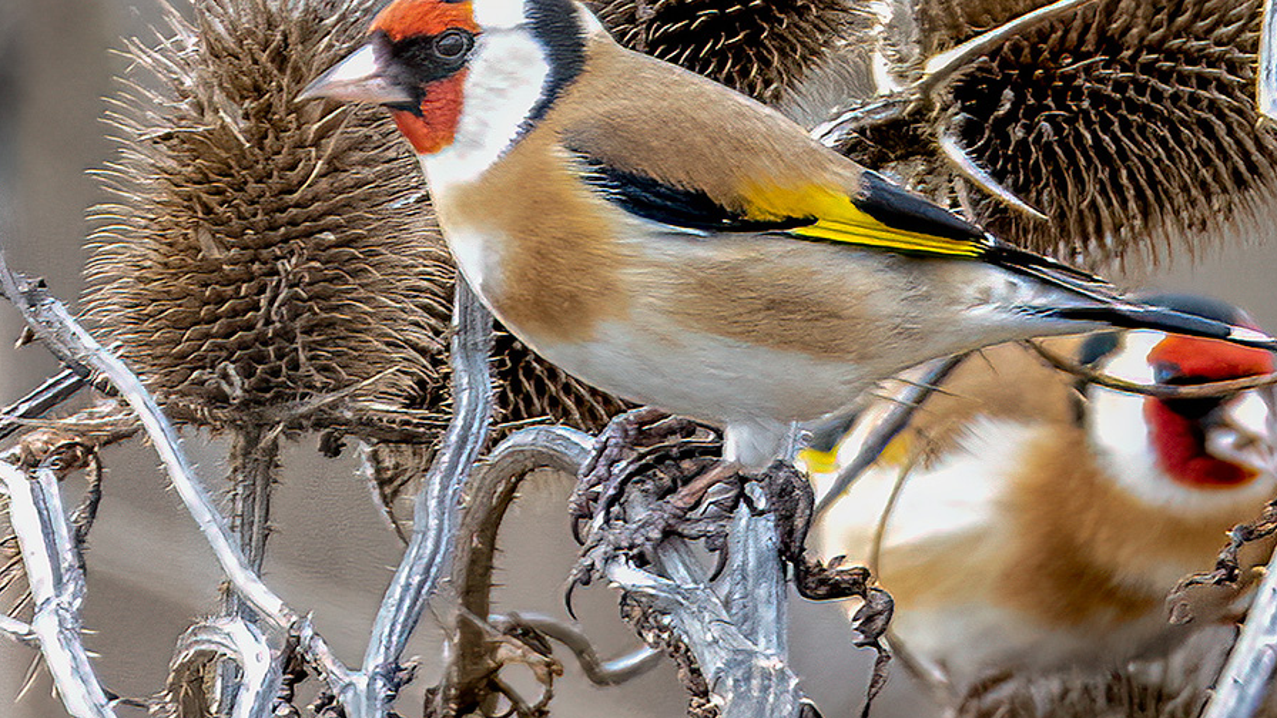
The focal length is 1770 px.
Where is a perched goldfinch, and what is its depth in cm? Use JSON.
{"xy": [690, 221], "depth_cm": 19.9}
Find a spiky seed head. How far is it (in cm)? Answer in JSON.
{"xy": [265, 215], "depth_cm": 24.4}
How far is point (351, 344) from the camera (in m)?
0.253
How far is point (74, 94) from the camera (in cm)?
29.0
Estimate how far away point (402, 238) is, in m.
0.253
